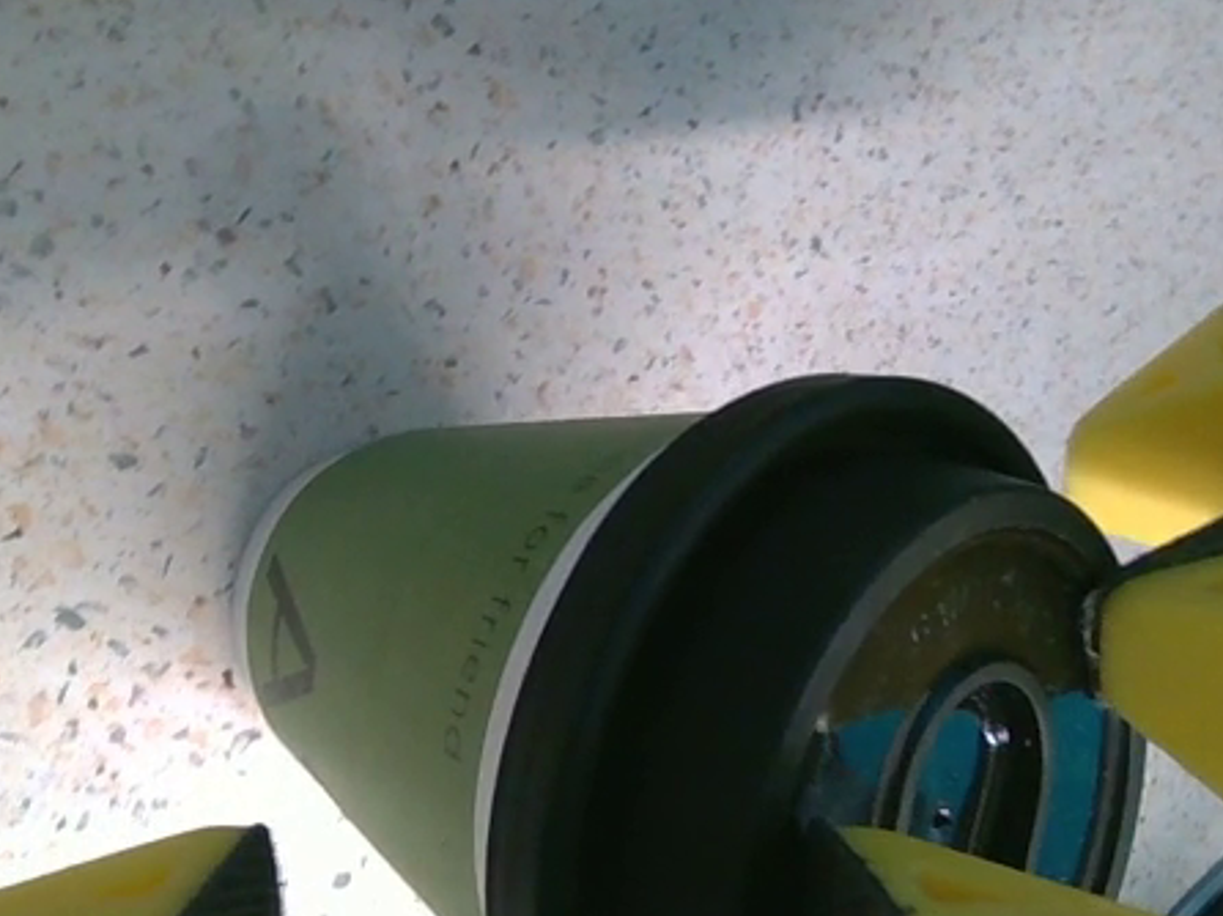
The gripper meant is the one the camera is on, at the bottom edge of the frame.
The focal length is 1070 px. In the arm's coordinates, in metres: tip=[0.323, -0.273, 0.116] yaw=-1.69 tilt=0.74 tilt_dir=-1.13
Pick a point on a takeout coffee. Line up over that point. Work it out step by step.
Takeout coffee: at (429, 654)
Where the gripper would land: (535, 881)
Gap right in the image ≈ 0.004 m
Gap up in the image ≈ 0.015 m
Image right, in the arm's axes = (cos(yaw), sin(yaw)) = (cos(-1.69), sin(-1.69)) = (-0.119, -0.993)
Image up, in the arm's axes = (-sin(yaw), cos(yaw)) = (0.993, -0.119)
Move = gap right × image right + gap up × image up = 0.004 × (-0.119, -0.993) + 0.015 × (0.993, -0.119) = (0.014, -0.006) m
Goal = tip + move = (0.323, -0.273) + (0.014, -0.006) = (0.337, -0.279) m
Length of the move = √(0.014² + (-0.006)²) = 0.015 m
Already lined up (within 0.02 m)? 0.015 < 0.02, so yes
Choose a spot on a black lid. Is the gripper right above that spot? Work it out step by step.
Black lid: at (686, 739)
Where the gripper would land: (535, 881)
Gap right in the image ≈ 0.009 m
Gap up in the image ≈ 0.013 m
Image right, in the arm's axes = (cos(yaw), sin(yaw)) = (cos(-1.69), sin(-1.69)) = (-0.119, -0.993)
Image up, in the arm's axes = (-sin(yaw), cos(yaw)) = (0.993, -0.119)
Move = gap right × image right + gap up × image up = 0.009 × (-0.119, -0.993) + 0.013 × (0.993, -0.119) = (0.012, -0.010) m
Goal = tip + move = (0.323, -0.273) + (0.012, -0.010) = (0.335, -0.283) m
Length of the move = √(0.012² + (-0.010)²) = 0.016 m
Lined up (within 0.02 m)? 0.016 < 0.02, so yes
